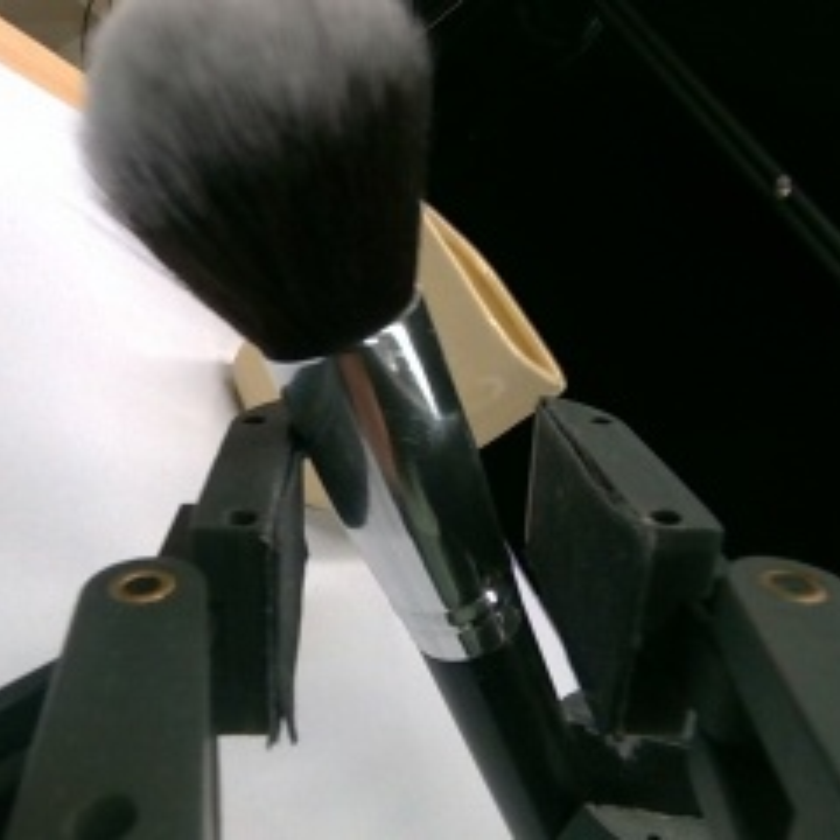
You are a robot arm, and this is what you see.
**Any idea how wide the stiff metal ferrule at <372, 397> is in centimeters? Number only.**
1.7

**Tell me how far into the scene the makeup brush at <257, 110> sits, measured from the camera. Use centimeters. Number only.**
6.6

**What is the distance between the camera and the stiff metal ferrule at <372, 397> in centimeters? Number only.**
8.2

